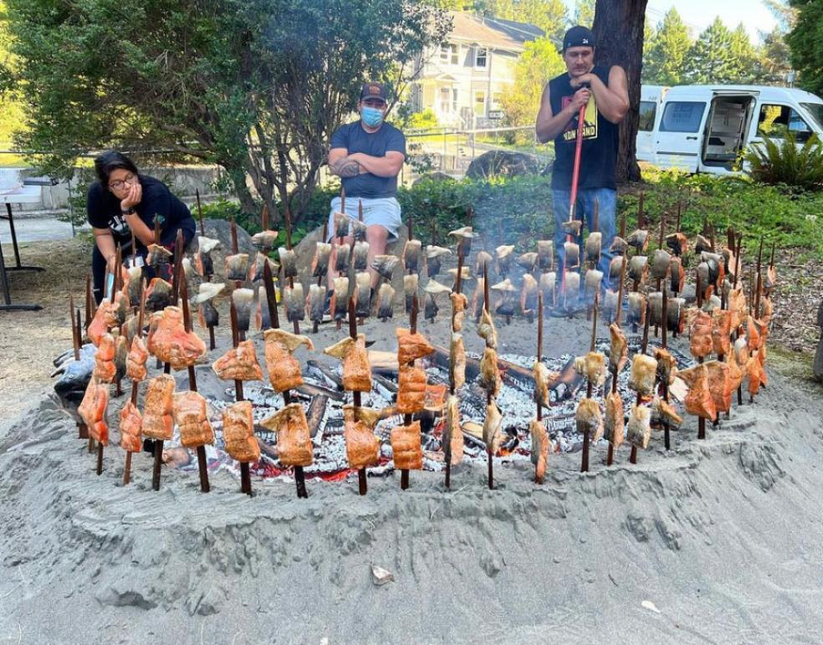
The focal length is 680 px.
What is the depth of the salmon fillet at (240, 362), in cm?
212.7
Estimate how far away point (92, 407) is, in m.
2.293
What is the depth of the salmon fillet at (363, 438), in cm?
213.3
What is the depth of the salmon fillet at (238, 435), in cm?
209.8
